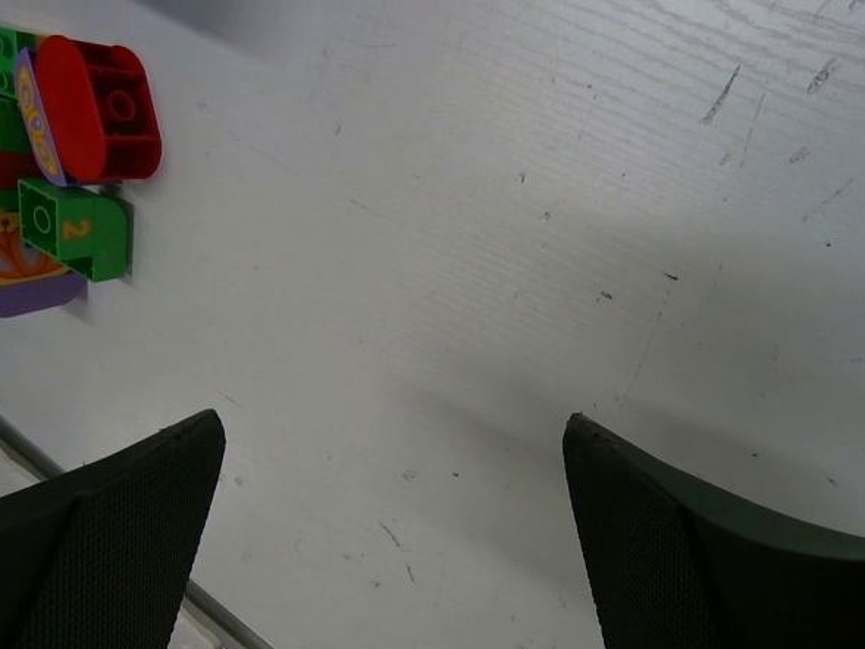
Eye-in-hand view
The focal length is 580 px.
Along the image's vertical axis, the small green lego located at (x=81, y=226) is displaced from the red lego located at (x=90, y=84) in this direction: down.
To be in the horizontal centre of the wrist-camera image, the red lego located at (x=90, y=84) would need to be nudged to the right.
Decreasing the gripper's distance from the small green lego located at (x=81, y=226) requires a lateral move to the left.
